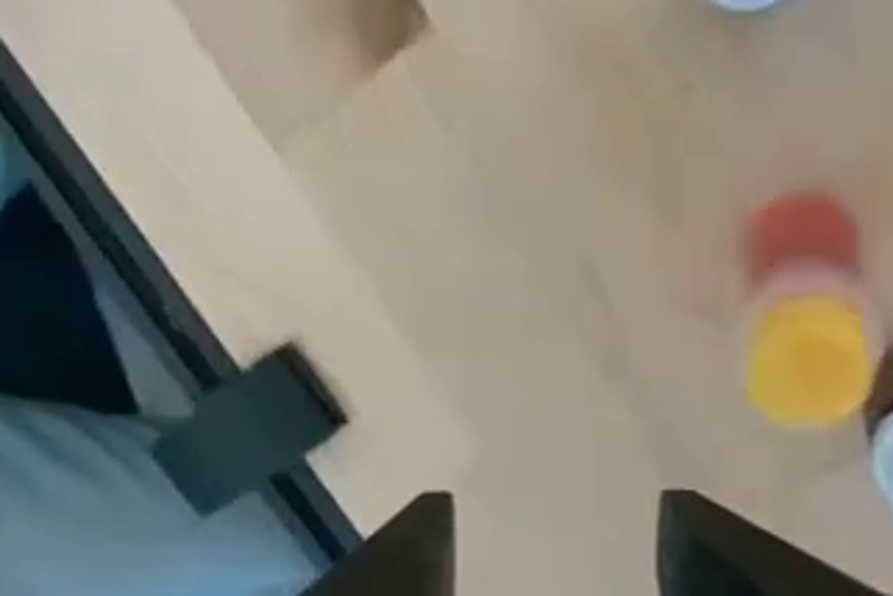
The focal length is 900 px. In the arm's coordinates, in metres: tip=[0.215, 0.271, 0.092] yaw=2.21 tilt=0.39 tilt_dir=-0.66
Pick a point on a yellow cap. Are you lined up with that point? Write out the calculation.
Yellow cap: pixel (810, 366)
Spot straight below the gripper: (684, 281)
Gap right in the image ≈ 0.025 m
Gap up in the image ≈ 0.012 m, after correcting for the viewing angle (in raw pixels, the point is below the landing spot)
Image right, in the arm's axes = (cos(yaw), sin(yaw)) = (cos(2.21), sin(2.21)) = (-0.597, 0.803)
Image up, in the arm's axes = (-sin(yaw), cos(yaw)) = (-0.803, -0.597)
Move = gap right × image right + gap up × image up = 0.025 × (-0.597, 0.803) + 0.012 × (-0.803, -0.597) = (-0.025, 0.013) m
Target = tip + move = (0.215, 0.271) + (-0.025, 0.013) = (0.190, 0.284) m
Length of the move = √((-0.025)² + 0.013²) = 0.028 m
Lined up (within 0.02 m)? 0.028 ≥ 0.02, so no
